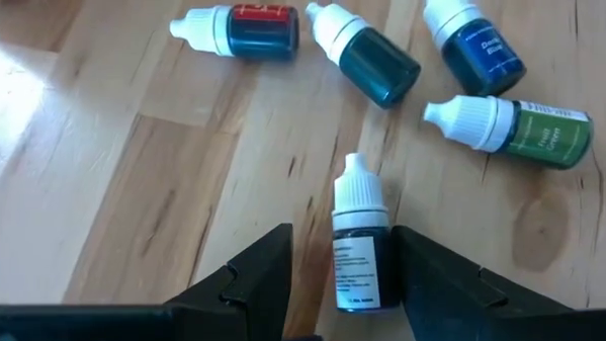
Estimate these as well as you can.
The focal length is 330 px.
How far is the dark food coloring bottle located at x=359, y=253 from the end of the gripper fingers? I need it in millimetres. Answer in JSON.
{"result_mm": 14}
